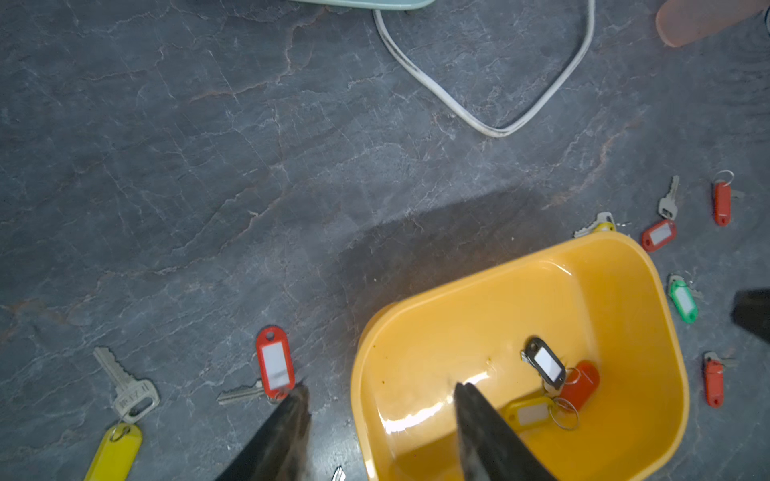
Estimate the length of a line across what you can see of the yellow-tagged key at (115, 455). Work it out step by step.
True size ≈ 2.3 cm
Opposite edges: (98, 447), (131, 462)
Size in pixels = sqrt((131 - 98)^2 + (462 - 447)^2) = 36 px
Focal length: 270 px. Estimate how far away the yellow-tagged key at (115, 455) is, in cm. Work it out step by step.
Distance from the camera = focal length * true size / size in pixels = 270 * 2.3 / 36 = 17.2 cm
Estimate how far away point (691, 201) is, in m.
0.311
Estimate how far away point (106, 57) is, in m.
0.194
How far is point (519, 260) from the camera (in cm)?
17.9
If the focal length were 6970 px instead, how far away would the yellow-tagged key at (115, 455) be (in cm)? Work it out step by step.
Distance from the camera = focal length * true size / size in pixels = 6970 * 2.3 / 36 = 445.3 cm
